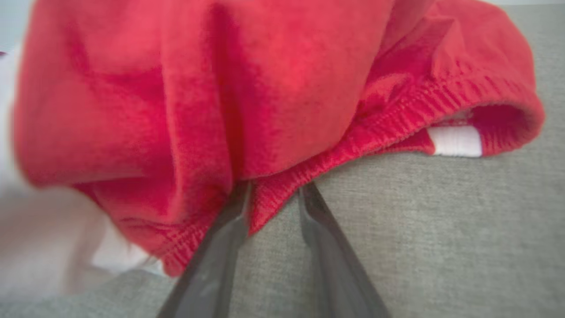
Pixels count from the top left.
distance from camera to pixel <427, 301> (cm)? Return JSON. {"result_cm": 6}
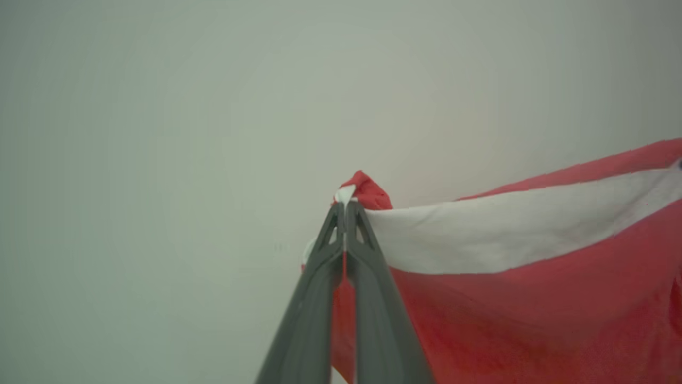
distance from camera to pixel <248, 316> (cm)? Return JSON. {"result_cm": 25}
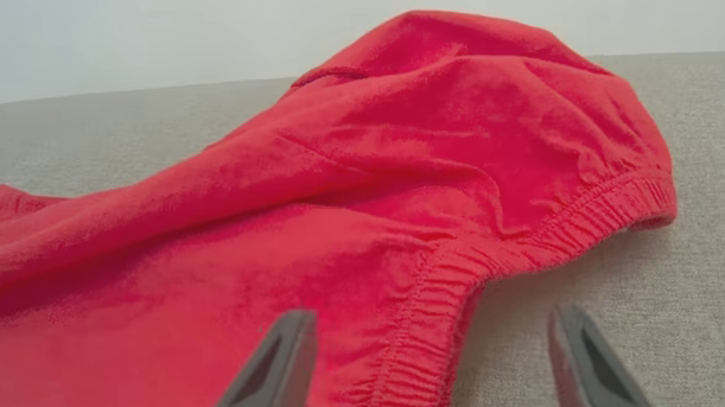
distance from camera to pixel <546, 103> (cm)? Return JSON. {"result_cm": 21}
